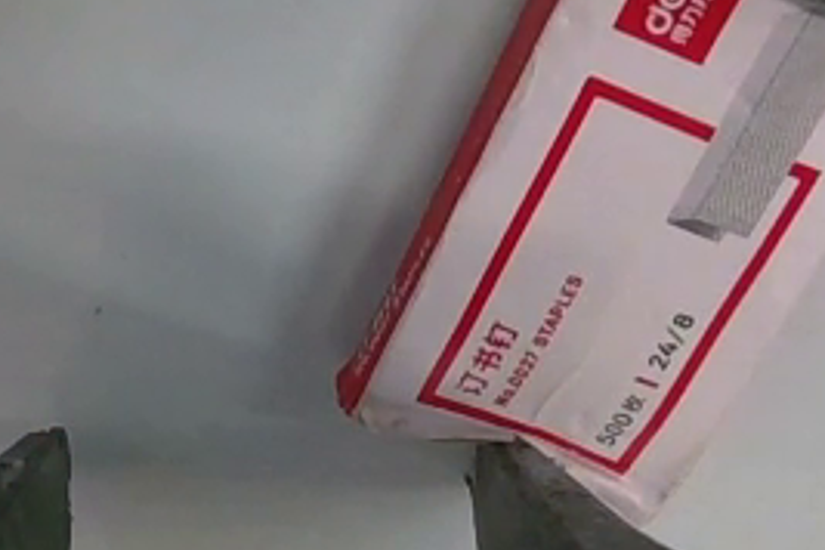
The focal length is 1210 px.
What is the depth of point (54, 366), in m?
0.144
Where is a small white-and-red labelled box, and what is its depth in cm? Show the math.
Location: (563, 310)
Edges: (496, 72), (816, 264)
Size in the image = sqrt((816 - 496)^2 + (264 - 72)^2) = 373 px
Real size ≈ 3.9 cm
Distance = focal length * real size / size in the image = 1210 * 3.9 / 373 = 12.7 cm
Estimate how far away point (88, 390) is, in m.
0.145
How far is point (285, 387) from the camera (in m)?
0.144
